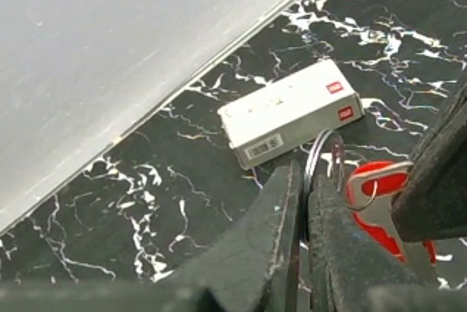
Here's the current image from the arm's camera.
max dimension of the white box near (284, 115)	11 cm
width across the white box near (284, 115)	6 cm
